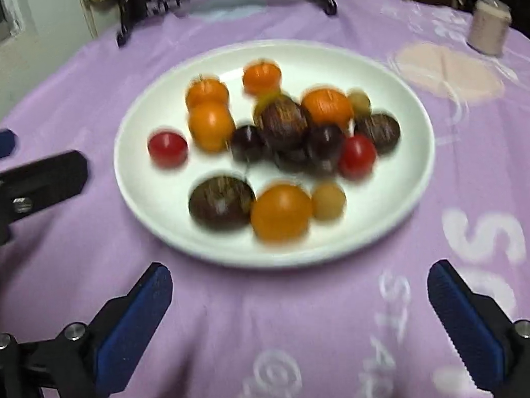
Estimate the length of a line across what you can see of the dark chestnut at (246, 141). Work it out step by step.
Real size ≈ 3.0 cm
Endpoints: (240, 126), (254, 162)
Size in pixels = √((254 - 240)² + (162 - 126)²) = 39 px
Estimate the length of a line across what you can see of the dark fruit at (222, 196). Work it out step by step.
Real size ≈ 3.5 cm
Endpoints: (214, 229), (228, 175)
Size in pixels = √((228 - 214)² + (229 - 175)²) = 56 px
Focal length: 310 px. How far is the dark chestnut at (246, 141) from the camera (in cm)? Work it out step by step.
Depth = focal length · real size / size in pixels = 310 · 3.0 / 39 = 23.8 cm
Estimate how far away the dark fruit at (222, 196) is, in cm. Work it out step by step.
Depth = focal length · real size / size in pixels = 310 · 3.5 / 56 = 19.4 cm
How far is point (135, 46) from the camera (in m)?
0.430
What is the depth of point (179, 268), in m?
0.187
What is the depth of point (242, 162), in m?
0.239
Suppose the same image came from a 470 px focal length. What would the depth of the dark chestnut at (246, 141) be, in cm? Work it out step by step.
Depth = focal length · real size / size in pixels = 470 · 3.0 / 39 = 36.2 cm
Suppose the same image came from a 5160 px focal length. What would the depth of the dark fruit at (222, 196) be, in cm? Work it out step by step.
Depth = focal length · real size / size in pixels = 5160 · 3.5 / 56 = 322.5 cm
